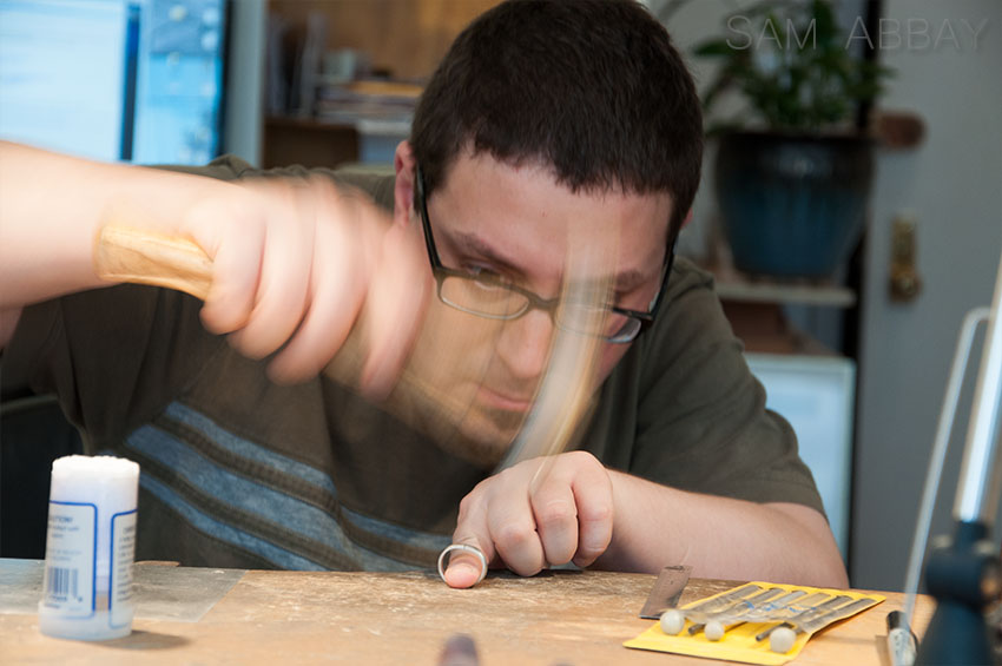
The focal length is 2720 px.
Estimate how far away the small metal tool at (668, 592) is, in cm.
136.8
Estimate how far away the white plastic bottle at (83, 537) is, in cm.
127.2
